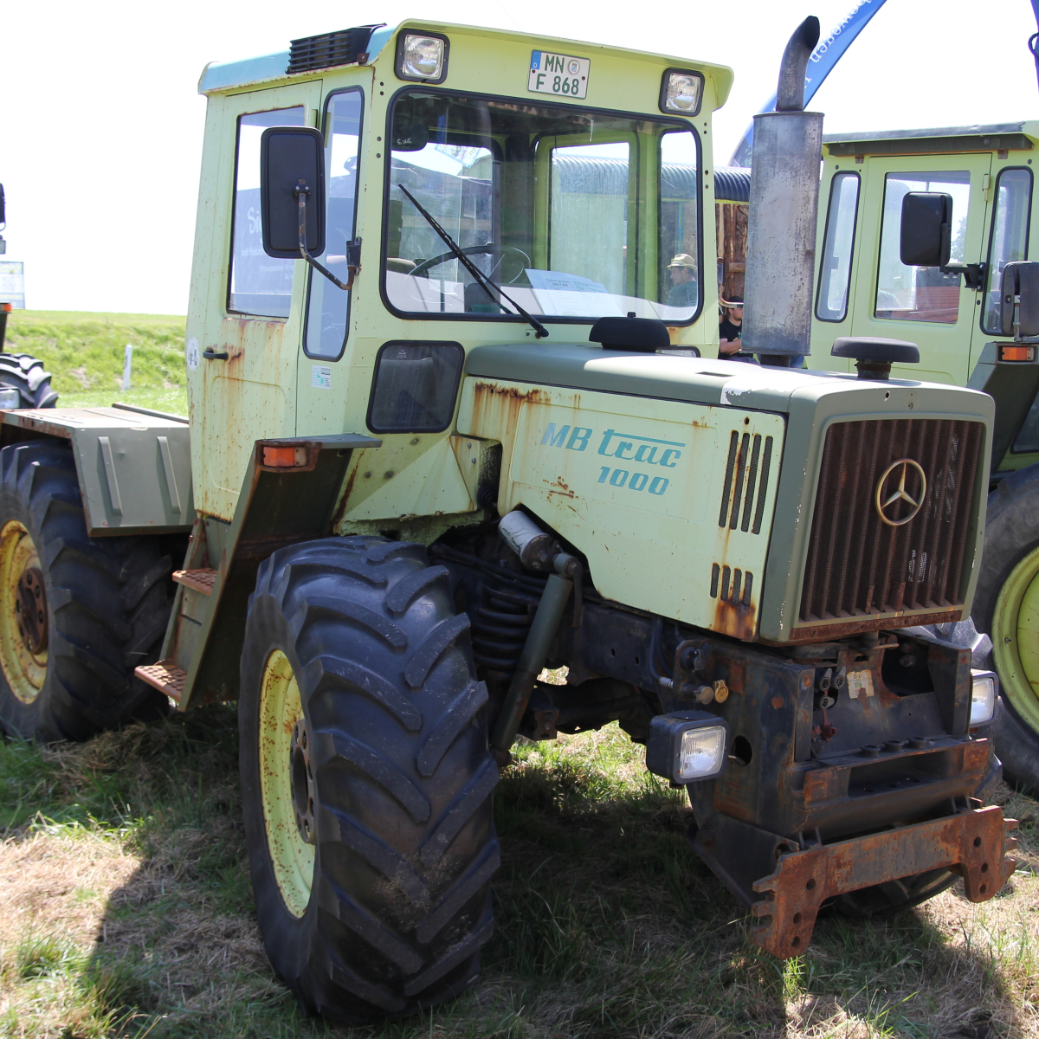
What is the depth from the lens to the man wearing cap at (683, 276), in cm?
455.5
